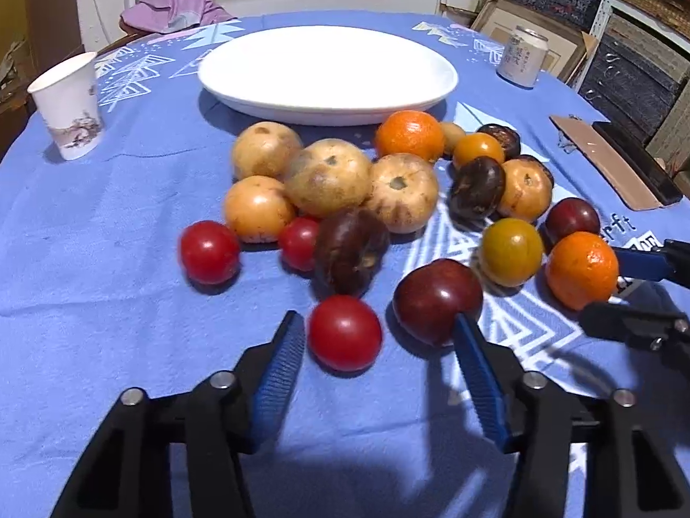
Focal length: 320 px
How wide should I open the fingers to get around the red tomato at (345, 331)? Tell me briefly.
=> Roughly 1.1 inches.
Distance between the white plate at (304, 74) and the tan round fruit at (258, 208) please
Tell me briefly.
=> Close to 8.8 inches.
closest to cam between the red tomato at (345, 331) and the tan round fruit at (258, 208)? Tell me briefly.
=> The red tomato is closer to the camera.
